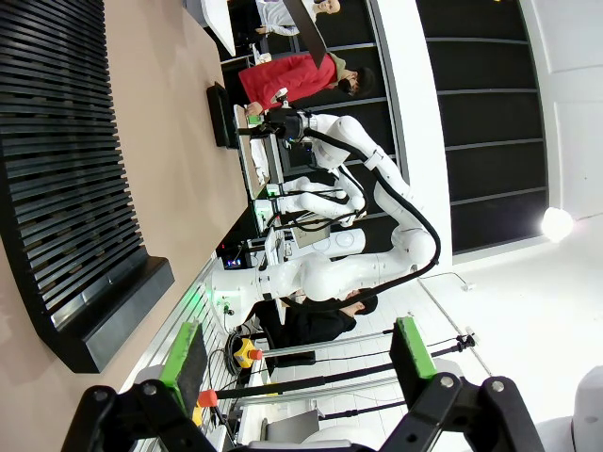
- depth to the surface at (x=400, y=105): 4.477 metres
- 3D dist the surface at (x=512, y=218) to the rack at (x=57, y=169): 6.305 metres
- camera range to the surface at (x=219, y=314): 1.036 metres
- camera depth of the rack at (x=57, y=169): 0.214 metres
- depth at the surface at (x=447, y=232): 5.099 metres
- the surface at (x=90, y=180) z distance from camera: 0.261 metres
